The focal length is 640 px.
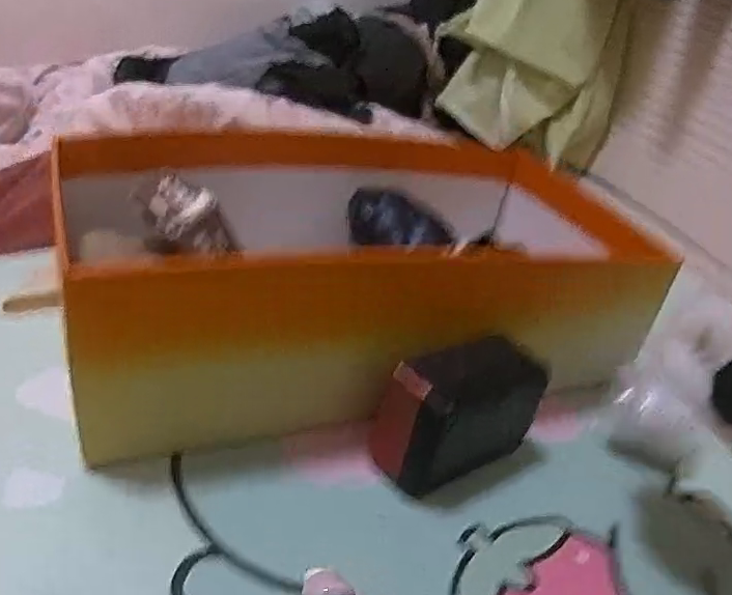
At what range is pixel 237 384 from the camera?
0.179m

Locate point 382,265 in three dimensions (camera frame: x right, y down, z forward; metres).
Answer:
(0.004, -0.009, 0.177)

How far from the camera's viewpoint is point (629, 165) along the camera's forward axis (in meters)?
1.067

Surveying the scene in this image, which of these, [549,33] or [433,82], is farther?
[433,82]

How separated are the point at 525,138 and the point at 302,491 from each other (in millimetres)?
1094

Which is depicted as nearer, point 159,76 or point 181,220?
point 181,220

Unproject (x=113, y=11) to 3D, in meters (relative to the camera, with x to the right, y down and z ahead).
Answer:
(-0.516, -0.637, 1.195)

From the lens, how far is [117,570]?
0.469 ft

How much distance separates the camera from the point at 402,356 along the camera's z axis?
7.97 inches

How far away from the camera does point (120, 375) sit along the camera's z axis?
0.159 metres

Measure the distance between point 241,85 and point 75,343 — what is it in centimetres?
95.1

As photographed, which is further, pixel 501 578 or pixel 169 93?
pixel 169 93

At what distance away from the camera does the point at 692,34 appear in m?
0.922

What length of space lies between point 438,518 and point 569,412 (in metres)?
0.094

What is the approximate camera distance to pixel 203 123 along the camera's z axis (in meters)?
0.618

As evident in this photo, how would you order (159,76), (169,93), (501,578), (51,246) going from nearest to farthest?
(501,578) < (51,246) < (169,93) < (159,76)

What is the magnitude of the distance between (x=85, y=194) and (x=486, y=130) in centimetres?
103.5

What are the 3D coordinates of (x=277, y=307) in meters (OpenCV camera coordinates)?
(-0.023, 0.002, 0.170)

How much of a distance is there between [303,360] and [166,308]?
0.151 feet

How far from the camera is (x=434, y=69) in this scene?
124.5 cm

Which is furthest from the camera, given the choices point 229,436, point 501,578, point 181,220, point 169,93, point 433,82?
point 433,82

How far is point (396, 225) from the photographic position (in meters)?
0.266

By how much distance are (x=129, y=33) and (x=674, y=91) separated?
105.8cm
